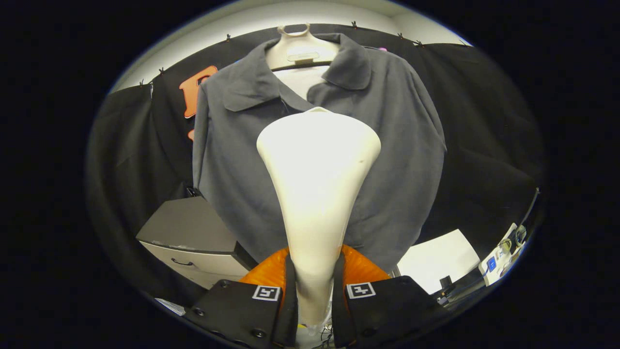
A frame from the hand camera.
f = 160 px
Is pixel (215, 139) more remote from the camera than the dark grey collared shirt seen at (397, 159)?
No
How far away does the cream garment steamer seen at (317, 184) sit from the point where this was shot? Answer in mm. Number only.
105
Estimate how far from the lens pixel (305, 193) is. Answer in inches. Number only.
4
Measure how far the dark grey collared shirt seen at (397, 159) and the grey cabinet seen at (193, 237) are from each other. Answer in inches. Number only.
22
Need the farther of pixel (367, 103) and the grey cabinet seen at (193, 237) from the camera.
grey cabinet seen at (193, 237)
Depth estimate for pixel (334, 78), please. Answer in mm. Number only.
176
